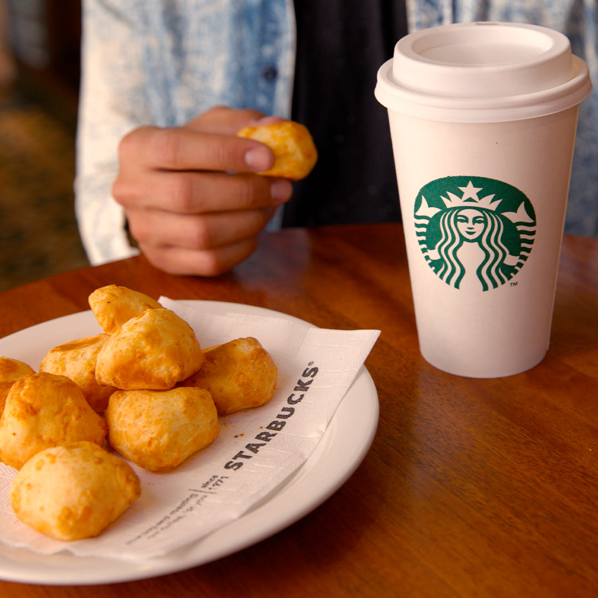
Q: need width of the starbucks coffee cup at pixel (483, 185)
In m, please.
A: 0.074 meters.
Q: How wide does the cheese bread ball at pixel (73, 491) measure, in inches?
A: 1.9 inches.
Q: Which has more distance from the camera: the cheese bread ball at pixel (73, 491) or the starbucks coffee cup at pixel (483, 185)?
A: The starbucks coffee cup.
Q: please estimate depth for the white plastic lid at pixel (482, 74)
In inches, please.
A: 15.5 inches.
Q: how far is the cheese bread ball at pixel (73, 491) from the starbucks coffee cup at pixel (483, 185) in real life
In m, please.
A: 0.210 meters.
